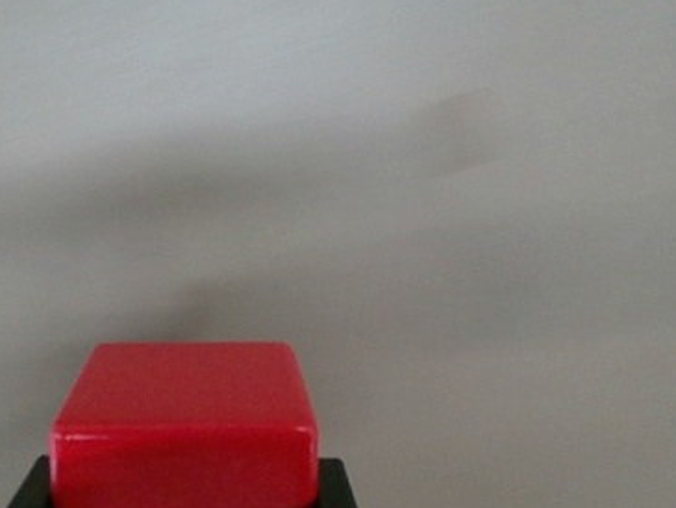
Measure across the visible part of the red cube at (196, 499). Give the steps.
Actual size ≈ 5.1 cm
Opposite edges: (52, 499), (315, 499)
Apparent size = 315 − 52 = 263 px
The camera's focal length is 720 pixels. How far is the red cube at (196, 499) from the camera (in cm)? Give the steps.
Distance = focal length × actual size / apparent size = 720 × 5.1 / 263 = 14.0 cm
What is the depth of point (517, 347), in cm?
30.2
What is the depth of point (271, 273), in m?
0.290
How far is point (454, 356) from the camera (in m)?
0.301
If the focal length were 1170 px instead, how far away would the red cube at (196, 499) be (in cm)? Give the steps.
Distance = focal length × actual size / apparent size = 1170 × 5.1 / 263 = 22.7 cm
